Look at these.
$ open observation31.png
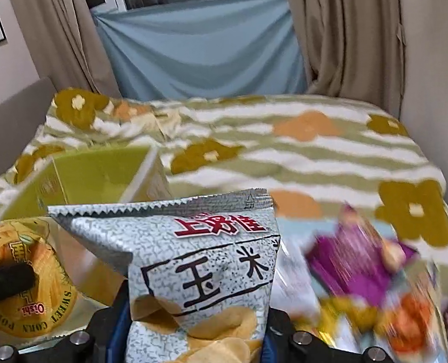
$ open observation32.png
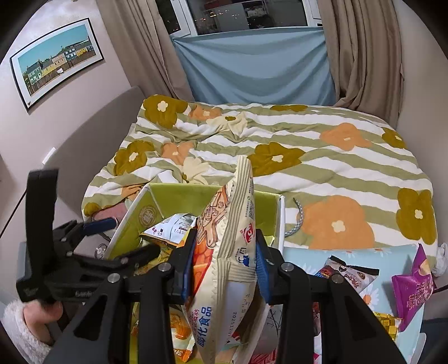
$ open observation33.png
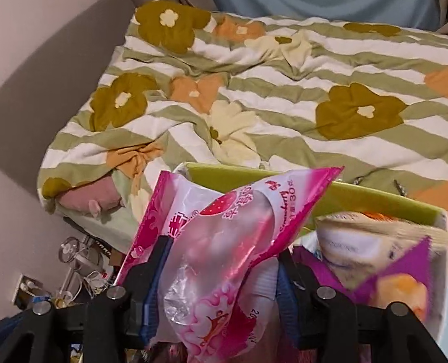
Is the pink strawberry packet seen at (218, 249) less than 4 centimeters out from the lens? no
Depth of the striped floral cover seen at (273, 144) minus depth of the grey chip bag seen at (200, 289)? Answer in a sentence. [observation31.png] The striped floral cover seen at (273, 144) sits 80.8 centimeters further back.
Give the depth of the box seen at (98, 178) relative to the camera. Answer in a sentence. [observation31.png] That's 45.4 centimeters.
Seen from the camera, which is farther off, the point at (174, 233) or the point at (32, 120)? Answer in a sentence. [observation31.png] That would be the point at (32, 120).
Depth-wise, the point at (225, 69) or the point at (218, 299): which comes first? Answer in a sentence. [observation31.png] The nearer one is the point at (218, 299).
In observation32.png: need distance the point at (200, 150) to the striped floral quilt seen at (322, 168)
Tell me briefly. Just about 60.3 centimeters.
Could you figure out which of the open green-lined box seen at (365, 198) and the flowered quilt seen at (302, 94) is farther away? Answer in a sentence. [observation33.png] That's the flowered quilt.
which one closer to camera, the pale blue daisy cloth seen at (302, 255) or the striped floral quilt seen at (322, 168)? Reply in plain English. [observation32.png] The pale blue daisy cloth, by the look of it.
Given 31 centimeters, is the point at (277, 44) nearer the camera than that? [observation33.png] no
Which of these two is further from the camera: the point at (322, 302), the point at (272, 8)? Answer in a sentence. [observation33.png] It's the point at (272, 8).
